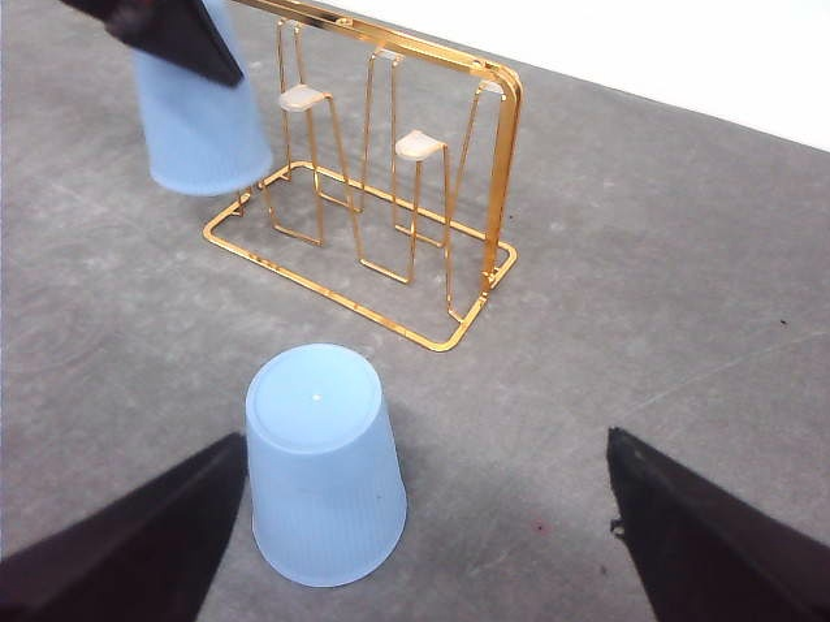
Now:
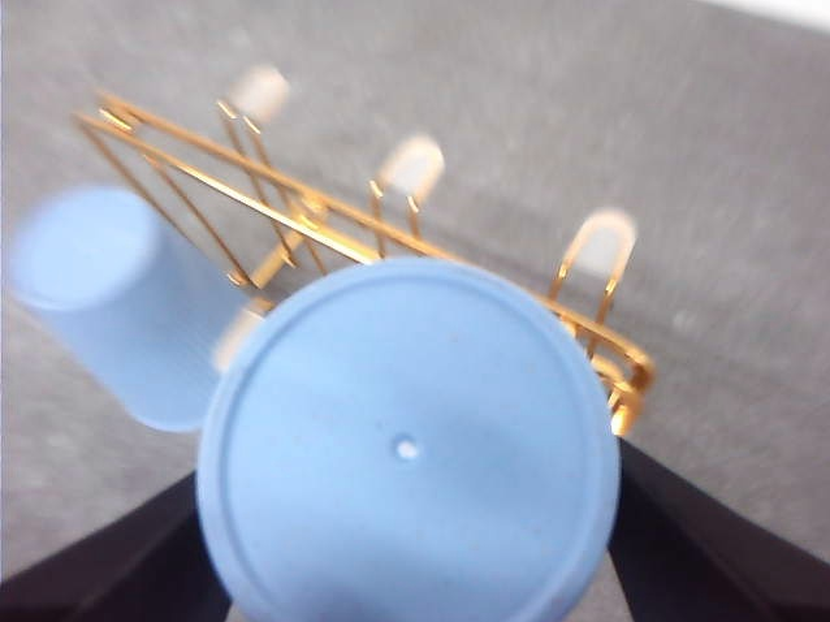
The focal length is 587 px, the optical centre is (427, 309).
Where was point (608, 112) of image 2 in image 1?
hidden
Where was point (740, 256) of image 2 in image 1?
[594, 199]
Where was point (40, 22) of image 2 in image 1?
[99, 42]
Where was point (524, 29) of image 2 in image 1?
[459, 83]
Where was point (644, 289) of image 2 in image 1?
[532, 210]
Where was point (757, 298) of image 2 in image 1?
[604, 219]
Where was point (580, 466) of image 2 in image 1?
moved
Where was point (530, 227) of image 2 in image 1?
[457, 176]
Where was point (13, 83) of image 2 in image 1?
[74, 71]
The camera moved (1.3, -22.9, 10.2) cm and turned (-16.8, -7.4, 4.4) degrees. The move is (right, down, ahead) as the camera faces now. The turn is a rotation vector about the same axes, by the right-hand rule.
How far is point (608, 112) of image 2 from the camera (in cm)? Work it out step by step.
Match in image 1: hidden, so can't triangulate
Depth ≈ 41.5 cm
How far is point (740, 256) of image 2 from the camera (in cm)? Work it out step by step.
Match in image 1: (594, 199)
Lens distortion: small
Corrected for the turn = (594, 199) rotated by (16.8, 7.4, -4.4) degrees = (687, -25)
Parallax in y = -25 - 256 = -281 px
Pixels from centre = -25 - 309 = -334 px
Depth = (focal length × move down - pixels from centre × move ahead) / parallax = (587 × (-22.9) - (-334) × 10.2) / (-281) = (-13442.3 - (-3406.8)) / (-281) = -10035.5 / (-281) = 35.7 cm
